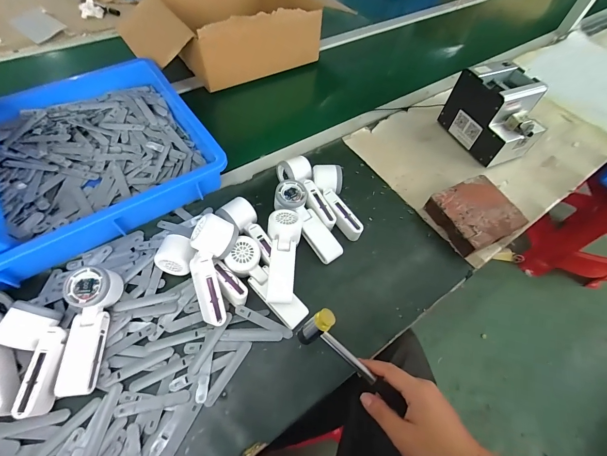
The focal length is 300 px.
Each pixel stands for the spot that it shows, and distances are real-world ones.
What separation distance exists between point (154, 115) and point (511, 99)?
728 millimetres

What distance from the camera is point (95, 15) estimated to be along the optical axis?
0.92 m

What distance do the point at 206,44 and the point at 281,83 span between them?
0.23 metres

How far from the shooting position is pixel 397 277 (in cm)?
52.5

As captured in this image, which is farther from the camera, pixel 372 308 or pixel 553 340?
pixel 553 340

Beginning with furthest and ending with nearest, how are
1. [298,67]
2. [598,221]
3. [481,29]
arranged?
1. [481,29]
2. [598,221]
3. [298,67]

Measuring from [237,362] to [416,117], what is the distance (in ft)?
2.26

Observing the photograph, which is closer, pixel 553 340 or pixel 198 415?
pixel 198 415

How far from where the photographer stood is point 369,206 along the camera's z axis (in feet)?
1.99

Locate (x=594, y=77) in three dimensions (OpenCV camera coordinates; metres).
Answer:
(0.869, -0.448, 0.889)

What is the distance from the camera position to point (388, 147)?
0.70m

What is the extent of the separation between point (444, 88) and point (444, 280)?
0.59 metres

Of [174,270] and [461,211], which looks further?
[461,211]

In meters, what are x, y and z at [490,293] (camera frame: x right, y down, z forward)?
(0.852, 0.297, 1.355)

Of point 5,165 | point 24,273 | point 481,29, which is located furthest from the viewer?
point 481,29

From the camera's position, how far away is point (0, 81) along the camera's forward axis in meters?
0.81

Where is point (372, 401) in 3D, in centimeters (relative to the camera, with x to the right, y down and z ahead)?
(8.6, 21.8, 37.4)

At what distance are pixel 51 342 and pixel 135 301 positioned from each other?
0.11m

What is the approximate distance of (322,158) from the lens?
0.67m

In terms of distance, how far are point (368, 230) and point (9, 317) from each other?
1.841 feet

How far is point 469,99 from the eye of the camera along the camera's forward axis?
0.66m

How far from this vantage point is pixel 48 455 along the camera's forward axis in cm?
36.8

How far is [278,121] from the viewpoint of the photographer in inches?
33.25
